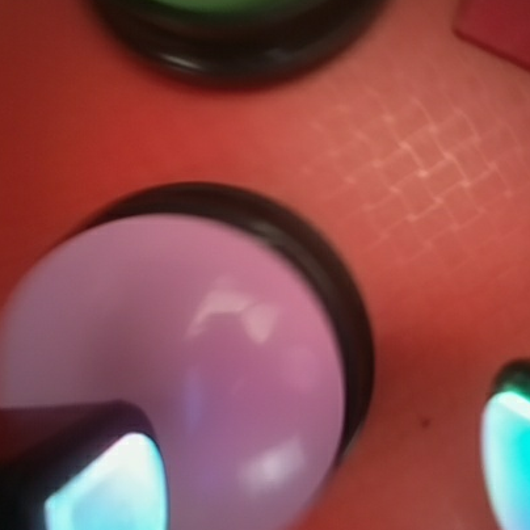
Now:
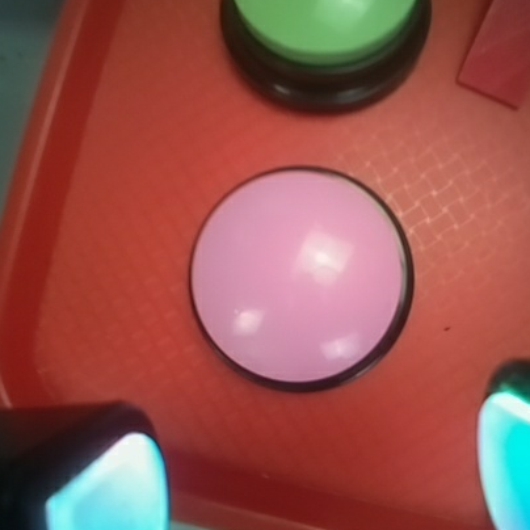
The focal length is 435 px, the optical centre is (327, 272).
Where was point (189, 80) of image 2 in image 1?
[29, 40]
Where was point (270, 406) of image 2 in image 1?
hidden
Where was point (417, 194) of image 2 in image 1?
[388, 220]
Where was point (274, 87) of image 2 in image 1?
[151, 46]
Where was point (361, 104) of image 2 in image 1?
[297, 71]
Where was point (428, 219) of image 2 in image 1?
[404, 260]
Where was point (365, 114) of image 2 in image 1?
[305, 88]
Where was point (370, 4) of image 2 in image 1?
out of view
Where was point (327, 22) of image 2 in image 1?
out of view
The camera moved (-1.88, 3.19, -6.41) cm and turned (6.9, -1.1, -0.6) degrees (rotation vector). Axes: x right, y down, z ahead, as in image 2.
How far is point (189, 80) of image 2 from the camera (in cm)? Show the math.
In image 1: (29, 40)
Lens distortion: too large to triangulate
Depth ≈ 18.0 cm
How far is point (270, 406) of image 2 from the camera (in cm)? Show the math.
In image 1: hidden, so can't triangulate
Depth ≈ 17.3 cm
